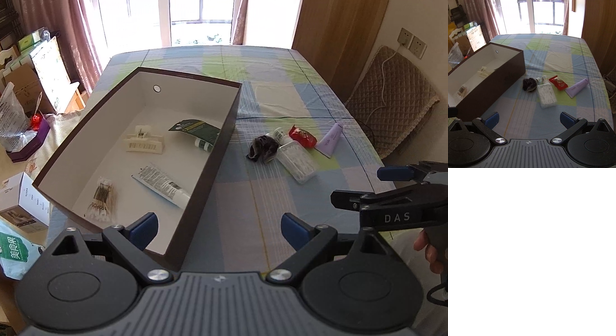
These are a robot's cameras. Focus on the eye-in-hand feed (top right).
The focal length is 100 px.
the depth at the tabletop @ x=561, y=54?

Its depth is about 21.1 inches.

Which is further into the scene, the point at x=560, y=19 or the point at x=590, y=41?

The point at x=560, y=19, I'd say.

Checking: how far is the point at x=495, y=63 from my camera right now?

The camera is 20.5 inches from the point at x=495, y=63.

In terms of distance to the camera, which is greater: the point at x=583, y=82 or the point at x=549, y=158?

The point at x=583, y=82 is deeper.

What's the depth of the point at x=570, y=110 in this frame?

12.4 inches, roughly.

